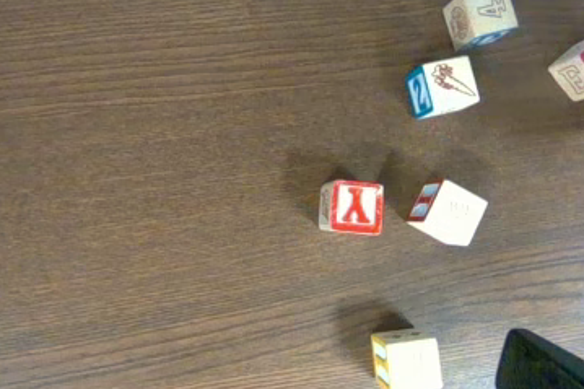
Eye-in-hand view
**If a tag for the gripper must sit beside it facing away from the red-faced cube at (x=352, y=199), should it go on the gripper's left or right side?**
left

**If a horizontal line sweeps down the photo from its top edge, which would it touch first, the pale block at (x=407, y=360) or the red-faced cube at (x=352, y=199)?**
the red-faced cube

